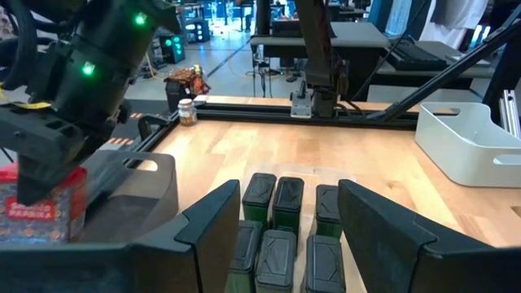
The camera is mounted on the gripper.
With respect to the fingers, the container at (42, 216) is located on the left.
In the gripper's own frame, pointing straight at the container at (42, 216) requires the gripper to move down.
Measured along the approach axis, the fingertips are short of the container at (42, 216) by 11.1 cm.
